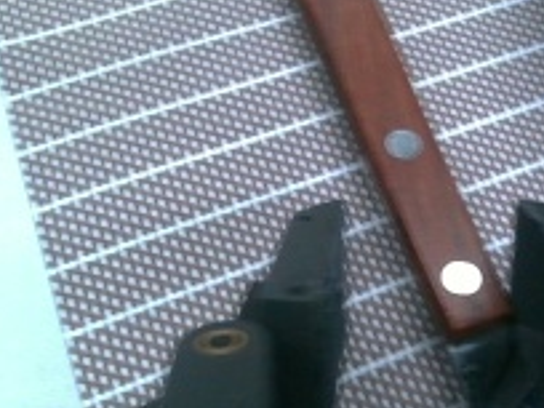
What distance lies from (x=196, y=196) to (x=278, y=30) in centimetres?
4.1

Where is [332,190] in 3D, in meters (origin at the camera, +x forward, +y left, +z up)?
(0.117, -0.012, 0.003)

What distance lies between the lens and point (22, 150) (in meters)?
0.126

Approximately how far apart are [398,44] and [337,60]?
0.019 m

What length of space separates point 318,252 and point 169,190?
0.153ft

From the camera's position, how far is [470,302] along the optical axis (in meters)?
0.094

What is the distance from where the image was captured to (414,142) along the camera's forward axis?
0.353 ft

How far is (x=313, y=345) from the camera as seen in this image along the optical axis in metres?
0.072

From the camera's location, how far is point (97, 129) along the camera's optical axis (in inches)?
4.96

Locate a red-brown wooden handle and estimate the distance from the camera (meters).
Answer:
[393, 134], 0.109 meters

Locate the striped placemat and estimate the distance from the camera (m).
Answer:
(166, 164), 0.122 m

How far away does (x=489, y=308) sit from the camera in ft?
0.304

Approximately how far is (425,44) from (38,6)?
0.275ft

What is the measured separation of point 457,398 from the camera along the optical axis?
0.331ft

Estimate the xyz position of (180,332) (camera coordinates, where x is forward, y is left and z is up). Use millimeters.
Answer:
(110, 17, -24)

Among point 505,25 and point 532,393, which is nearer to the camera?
point 532,393

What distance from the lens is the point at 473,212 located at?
0.369 feet

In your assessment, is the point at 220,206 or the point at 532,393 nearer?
the point at 532,393

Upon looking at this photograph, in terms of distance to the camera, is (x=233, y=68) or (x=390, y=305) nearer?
(x=390, y=305)
